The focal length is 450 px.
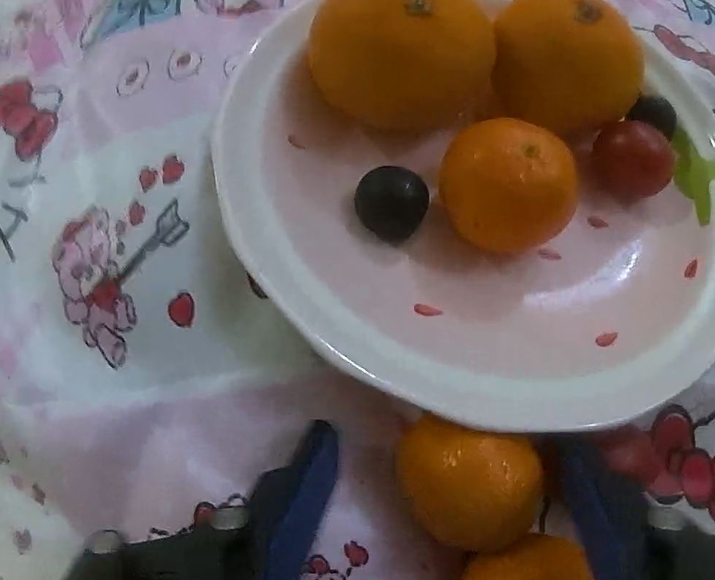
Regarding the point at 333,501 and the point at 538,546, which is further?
the point at 333,501

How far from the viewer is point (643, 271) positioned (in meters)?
0.139

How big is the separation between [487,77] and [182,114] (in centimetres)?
10.6

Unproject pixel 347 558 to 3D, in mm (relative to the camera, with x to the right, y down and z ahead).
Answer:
(-6, 78, 115)

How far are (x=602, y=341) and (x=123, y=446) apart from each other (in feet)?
0.509

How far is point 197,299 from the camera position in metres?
0.132

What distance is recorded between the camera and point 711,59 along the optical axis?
0.529 feet

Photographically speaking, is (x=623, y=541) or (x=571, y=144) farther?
(x=571, y=144)

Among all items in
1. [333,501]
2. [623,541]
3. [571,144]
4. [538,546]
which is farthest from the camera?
[571,144]

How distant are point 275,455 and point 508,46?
15.3 centimetres

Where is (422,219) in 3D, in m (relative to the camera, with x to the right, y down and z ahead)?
(0.020, -0.022, 0.138)

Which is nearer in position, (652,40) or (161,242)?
(161,242)

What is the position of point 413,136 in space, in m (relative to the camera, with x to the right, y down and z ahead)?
(0.019, -0.056, 0.156)

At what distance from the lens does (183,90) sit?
0.479 ft

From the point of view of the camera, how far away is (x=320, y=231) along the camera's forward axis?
0.136m

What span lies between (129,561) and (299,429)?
0.217ft

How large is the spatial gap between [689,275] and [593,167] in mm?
56

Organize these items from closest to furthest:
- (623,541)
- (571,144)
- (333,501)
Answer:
1. (623,541)
2. (333,501)
3. (571,144)

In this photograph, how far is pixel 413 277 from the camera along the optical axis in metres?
0.138

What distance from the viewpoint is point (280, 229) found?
123 millimetres

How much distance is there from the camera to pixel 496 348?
0.126m

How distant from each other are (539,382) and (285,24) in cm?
15.2

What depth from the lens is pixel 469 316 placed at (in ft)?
0.438
